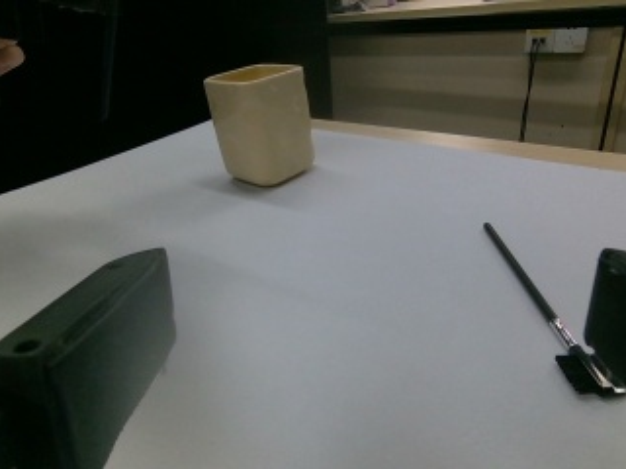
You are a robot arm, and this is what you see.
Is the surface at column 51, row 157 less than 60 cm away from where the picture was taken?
no

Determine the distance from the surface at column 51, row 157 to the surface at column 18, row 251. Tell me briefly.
Looks like 54 cm.

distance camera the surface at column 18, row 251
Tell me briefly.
It's about 41 cm away.

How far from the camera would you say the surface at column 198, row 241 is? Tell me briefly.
It's 37 cm away.

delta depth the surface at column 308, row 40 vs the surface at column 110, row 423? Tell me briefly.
Something like 127 cm.

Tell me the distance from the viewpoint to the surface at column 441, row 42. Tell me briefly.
That's 144 cm.

